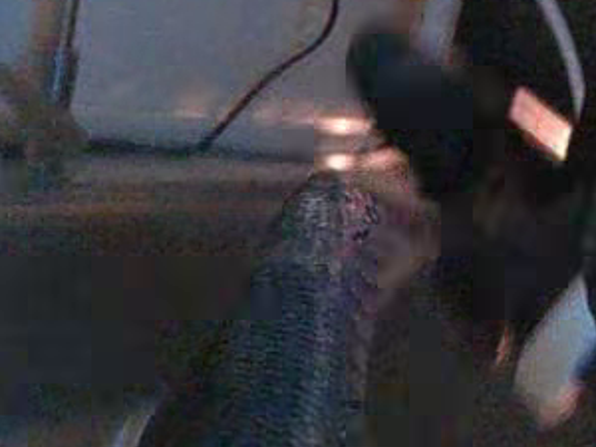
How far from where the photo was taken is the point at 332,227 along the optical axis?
0.086m

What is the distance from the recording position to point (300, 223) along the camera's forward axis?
0.280 feet

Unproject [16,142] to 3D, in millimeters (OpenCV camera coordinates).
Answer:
(-184, -55, 559)

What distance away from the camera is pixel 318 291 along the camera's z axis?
7.5 cm

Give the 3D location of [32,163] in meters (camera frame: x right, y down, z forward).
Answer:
(-0.172, -0.040, 0.555)

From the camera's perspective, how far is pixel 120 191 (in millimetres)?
567

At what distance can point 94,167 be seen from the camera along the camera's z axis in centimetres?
59.0

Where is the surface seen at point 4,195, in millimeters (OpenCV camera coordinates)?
(-176, -18, 518)

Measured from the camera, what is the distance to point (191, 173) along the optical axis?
24.85 inches

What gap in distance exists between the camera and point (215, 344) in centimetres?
7.2

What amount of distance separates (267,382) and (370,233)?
31mm

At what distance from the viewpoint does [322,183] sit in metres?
0.096

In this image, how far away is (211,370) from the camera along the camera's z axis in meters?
0.069
